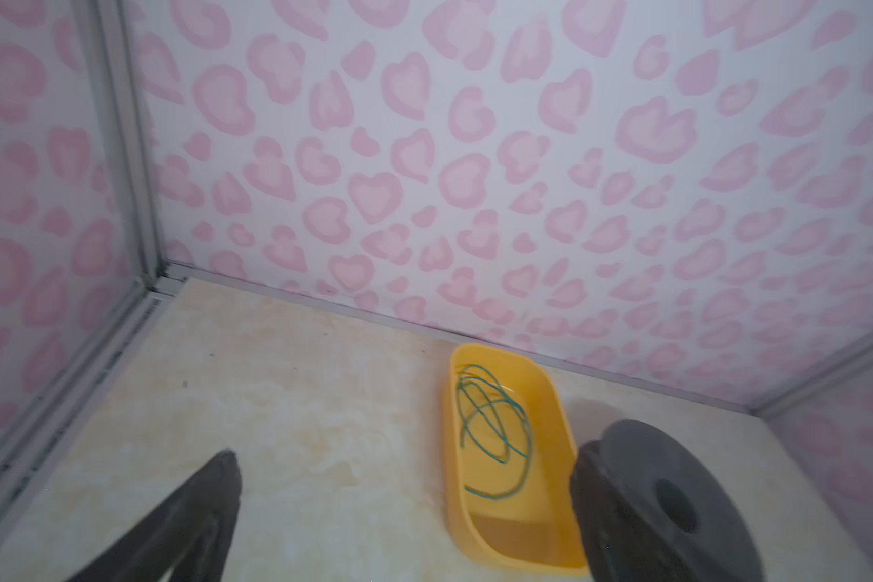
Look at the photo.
> Quick sanity check: is the orange bin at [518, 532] closer than 70 centimetres to the end effector tips? (Y/N)
Y.
